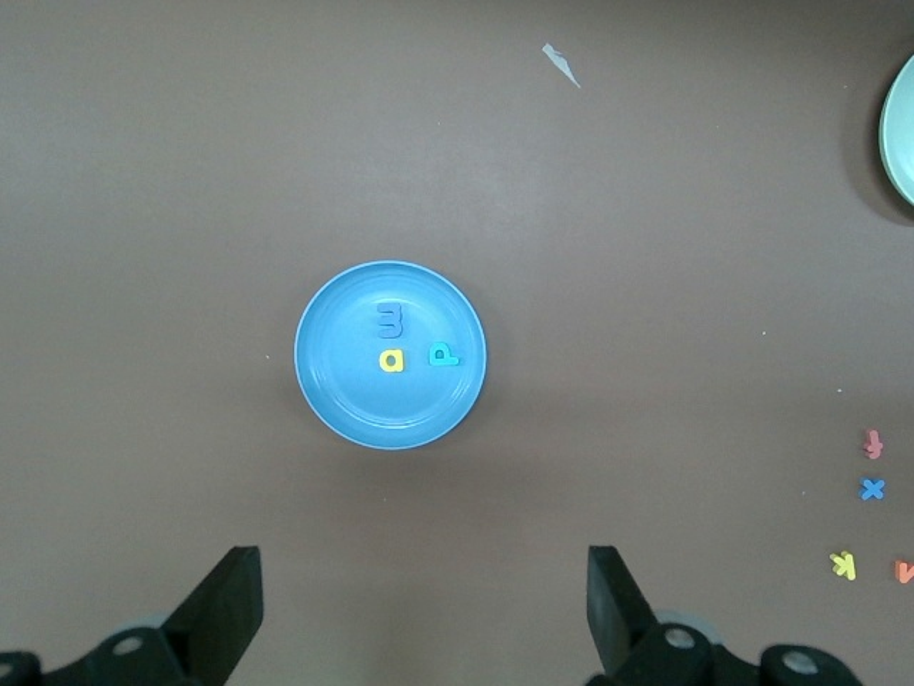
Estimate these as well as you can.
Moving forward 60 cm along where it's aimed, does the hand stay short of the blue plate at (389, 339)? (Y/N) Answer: N
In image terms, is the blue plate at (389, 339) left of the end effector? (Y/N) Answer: Y
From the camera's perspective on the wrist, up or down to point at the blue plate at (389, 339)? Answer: Up
